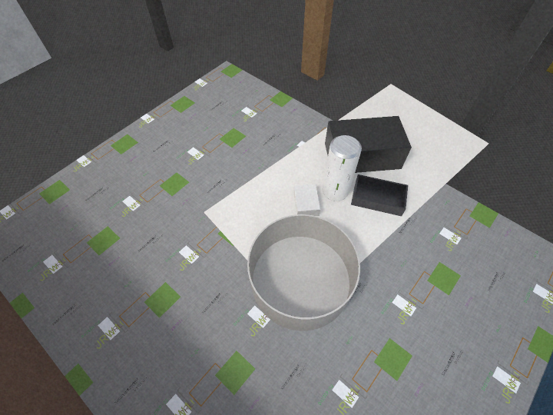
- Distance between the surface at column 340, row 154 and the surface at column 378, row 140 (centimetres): 14.7
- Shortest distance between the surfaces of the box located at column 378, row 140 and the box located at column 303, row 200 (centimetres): 5.5
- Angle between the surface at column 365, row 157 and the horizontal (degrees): 90
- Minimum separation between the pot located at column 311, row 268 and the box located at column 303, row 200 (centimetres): 3.9
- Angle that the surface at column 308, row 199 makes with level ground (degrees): 0
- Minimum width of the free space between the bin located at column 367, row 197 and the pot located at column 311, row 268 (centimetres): 9.9
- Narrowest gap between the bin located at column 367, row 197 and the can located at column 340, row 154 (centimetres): 0.8
